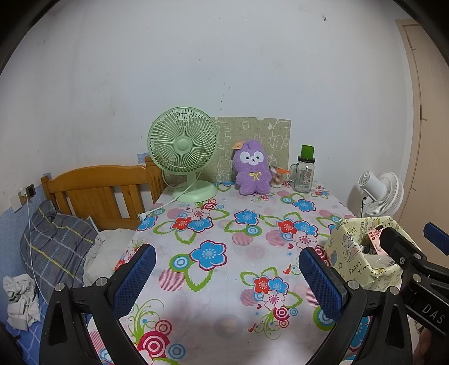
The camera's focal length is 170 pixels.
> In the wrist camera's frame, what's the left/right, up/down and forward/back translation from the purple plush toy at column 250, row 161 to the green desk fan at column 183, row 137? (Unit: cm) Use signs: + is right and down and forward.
-21.2, -3.8, -17.1
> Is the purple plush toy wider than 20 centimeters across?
No.
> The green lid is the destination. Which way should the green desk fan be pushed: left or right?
right
